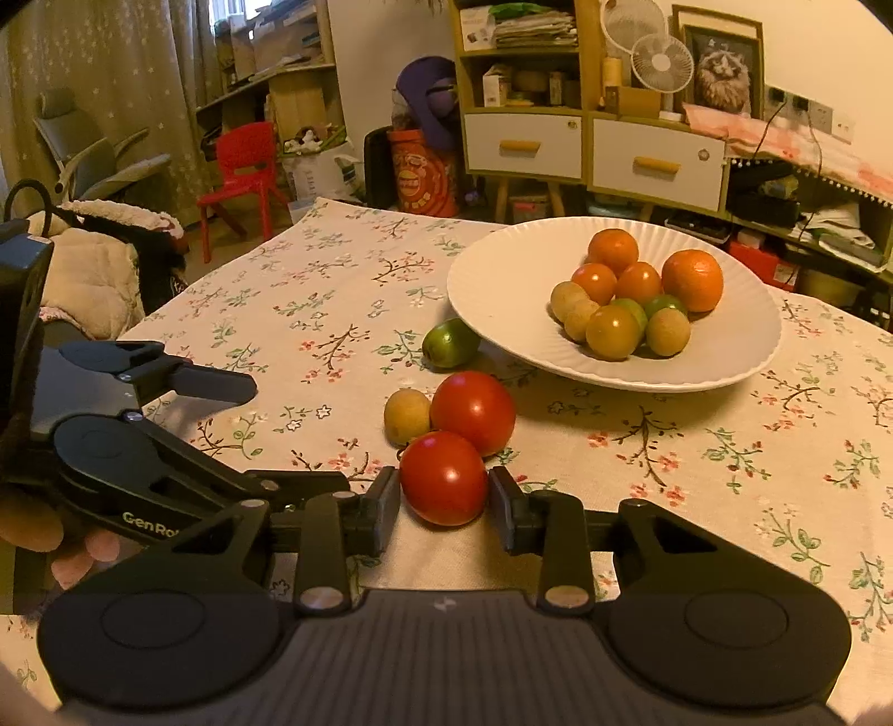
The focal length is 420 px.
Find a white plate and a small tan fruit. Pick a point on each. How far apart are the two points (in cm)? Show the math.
White plate: pixel (503, 280), depth: about 26.9 cm
Small tan fruit: pixel (408, 416), depth: about 19.2 cm
Difference across the image: about 10.0 cm
Depth difference = 26.9 - 19.2 = 7.7 cm
Straight-line distance = sqrt(difference across the image^2 + depth difference^2) = sqrt(10.0^2 + 7.7^2) = 12.6 cm
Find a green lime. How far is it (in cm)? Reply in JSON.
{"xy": [450, 344], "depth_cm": 23.2}
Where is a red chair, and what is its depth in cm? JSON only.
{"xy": [240, 168], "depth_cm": 143.9}
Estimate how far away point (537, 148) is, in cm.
101.9
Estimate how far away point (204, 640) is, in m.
0.041
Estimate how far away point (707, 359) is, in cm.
18.5
